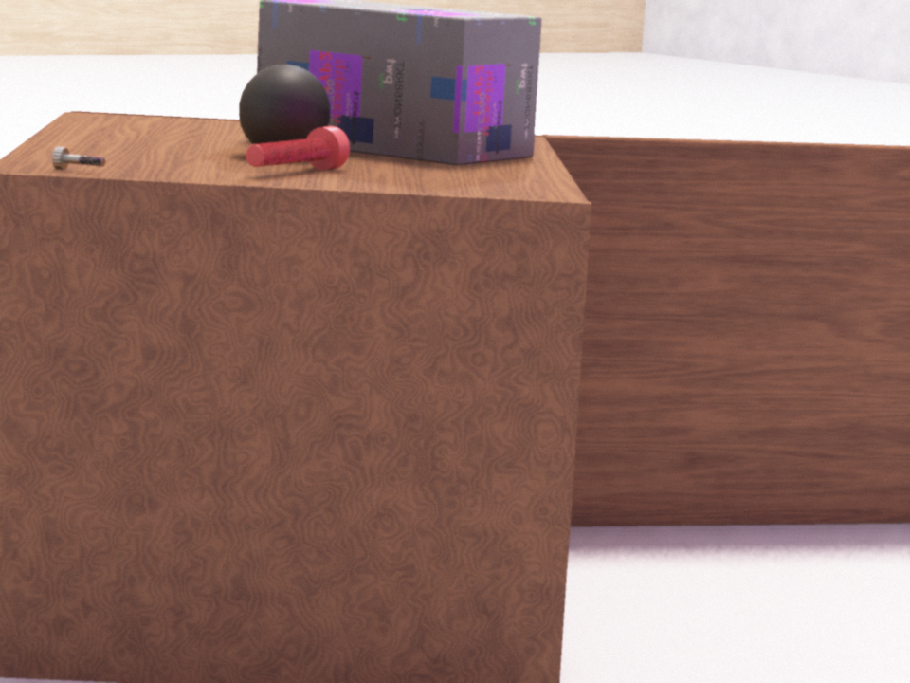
how much farther is pixel x=851, y=489 compared to the bolt at pixel x=312, y=150
1) 309 mm
2) 553 mm
3) 96 mm
4) 173 mm
Answer: 1
How far apart are pixel x=269, y=412 and the box at pixel x=414, y=75 in real space, point to point?
1) 200 mm
2) 397 mm
Answer: 1
how far is the ball at pixel x=282, y=105 from the bolt at pixel x=312, y=150 in real life
1) 132 mm
2) 24 mm
3) 43 mm
4) 75 mm
Answer: 3
